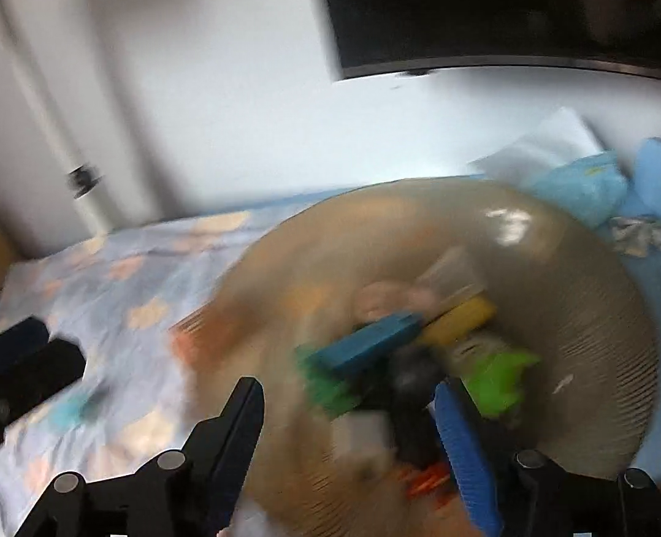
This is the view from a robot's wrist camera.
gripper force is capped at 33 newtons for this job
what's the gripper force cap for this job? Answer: 33 newtons
Please compare the blue block at (367, 342) and the surface at (627, 395) and say which is nearer to the camera. Tell me briefly. Answer: The surface at (627, 395) is closest.
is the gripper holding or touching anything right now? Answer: i can't tell for sure, since a blue piece sits right by the right finger but the view is too blurry to show if it's gripped.
Give me the direct distance from the surface at (496, 387) to the surface at (311, 511). Tell me briefly. Answer: Close to 12.0cm.
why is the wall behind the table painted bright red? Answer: the wall isn't red, it's white.
Which is closer to the camera if you compare the yellow block at (465, 320) and the surface at (496, 387)? Tell me briefly. Answer: I'd say the surface at (496, 387).
Compute the norm of the vector from the blue block at (367, 342) to the yellow block at (465, 320). Tell me briefly. Answer: roughly 7.7cm
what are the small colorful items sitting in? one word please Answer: bowl
